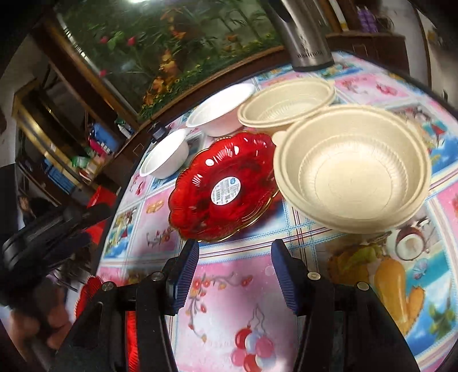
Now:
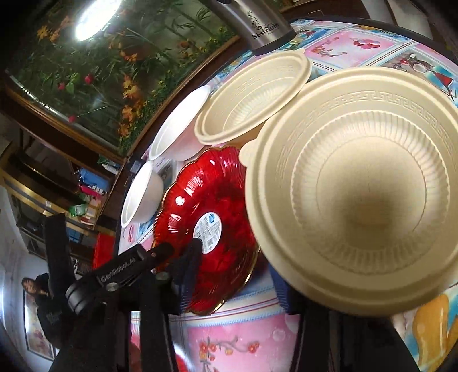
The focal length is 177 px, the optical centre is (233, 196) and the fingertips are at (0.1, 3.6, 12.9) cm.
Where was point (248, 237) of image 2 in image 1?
[260, 197]
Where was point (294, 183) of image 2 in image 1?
[302, 166]
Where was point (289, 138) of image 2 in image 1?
[307, 137]
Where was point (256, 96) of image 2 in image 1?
[289, 104]
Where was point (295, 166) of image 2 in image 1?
[305, 156]
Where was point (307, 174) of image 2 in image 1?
[311, 163]
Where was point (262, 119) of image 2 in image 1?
[290, 120]
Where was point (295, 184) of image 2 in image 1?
[303, 167]
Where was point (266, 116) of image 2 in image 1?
[294, 119]
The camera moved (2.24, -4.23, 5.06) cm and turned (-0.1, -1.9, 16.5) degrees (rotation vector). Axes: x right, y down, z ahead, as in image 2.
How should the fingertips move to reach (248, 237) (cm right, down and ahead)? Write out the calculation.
In image 1: (260, 197)
Lens distortion: small
With the camera's turn undone = (260, 197) rotated by (0.1, 1.9, -16.5) degrees = (265, 188)
Shift in y = 188 - 237 = -49 px
Pixels from centre = 188 - 196 = -8 px
Depth = (focal length × move down - pixels from centre × move ahead) / shift = (177 × (-4.23) - (-8) × 5.06) / (-49) = (-748.71 - (-40.48)) / (-49) = -708.23 / (-49) = 14.5 cm
Right of the camera = (x - centre x) × depth / focal length = (248 - 233) × 14.5 / 177 = 1.2 cm
Down from the camera = (y - centre y) × depth / focal length = (237 - 196) × 14.5 / 177 = 3.4 cm
Offset = (right, down, depth) - fingertips = (1.2, 3.4, 14.5) - (0.1, 3.6, 12.9) = (1.1, -0.2, 1.6) cm
Between the fingers? maybe
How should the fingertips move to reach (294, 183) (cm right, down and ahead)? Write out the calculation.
In image 1: (302, 166)
Lens distortion: too large to triangulate
Depth by eye ≈ 12.0 cm
Right of the camera ≈ 4.3 cm
Down from the camera ≈ -0.9 cm
Offset = (right, down, depth) - fingertips = (4.3, -0.9, 12.0) - (0.1, 3.6, 12.9) = (4.2, -4.5, -0.9) cm
Between the fingers? no
